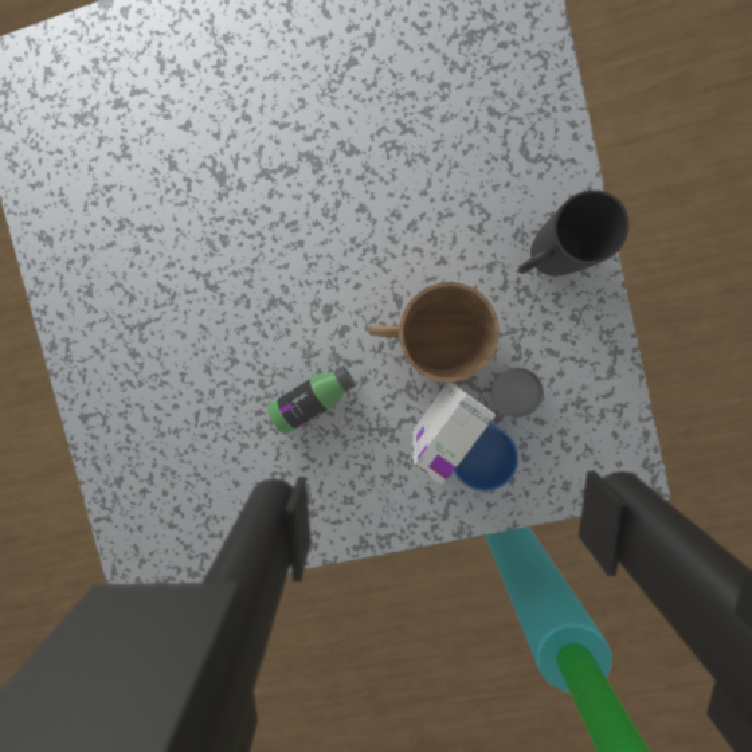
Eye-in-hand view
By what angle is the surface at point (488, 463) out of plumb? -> 90°
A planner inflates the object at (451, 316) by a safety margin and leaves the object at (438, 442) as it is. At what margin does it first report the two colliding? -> 7mm
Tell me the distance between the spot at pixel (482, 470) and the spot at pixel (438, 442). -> 181mm
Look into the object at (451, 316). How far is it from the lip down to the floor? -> 95mm
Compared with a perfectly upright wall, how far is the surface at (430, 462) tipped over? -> 90°
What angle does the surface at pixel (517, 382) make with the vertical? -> 90°
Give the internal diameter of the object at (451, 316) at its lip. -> 91mm
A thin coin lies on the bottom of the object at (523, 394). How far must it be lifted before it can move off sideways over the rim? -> 11mm
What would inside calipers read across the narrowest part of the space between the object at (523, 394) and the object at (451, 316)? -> 37mm
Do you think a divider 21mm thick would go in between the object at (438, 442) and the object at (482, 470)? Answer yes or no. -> No
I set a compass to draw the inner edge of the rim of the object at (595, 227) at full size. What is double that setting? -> 65mm
